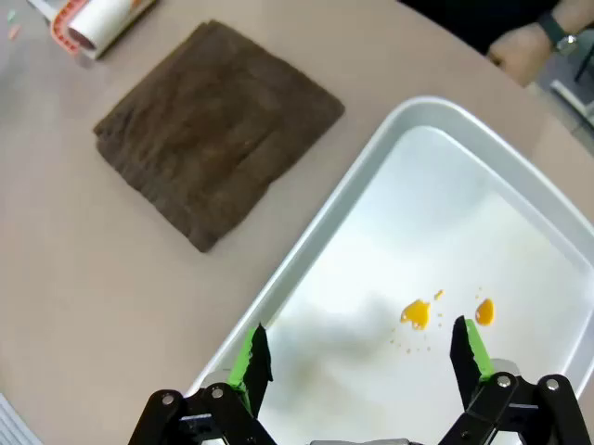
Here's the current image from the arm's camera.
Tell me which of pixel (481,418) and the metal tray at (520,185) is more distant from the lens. metal tray at (520,185)
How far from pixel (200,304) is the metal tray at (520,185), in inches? 11.2
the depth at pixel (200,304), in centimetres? 24.6
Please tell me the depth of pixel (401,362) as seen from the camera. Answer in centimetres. 23.5
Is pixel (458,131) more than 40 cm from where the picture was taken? No
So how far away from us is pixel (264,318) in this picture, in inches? 9.2
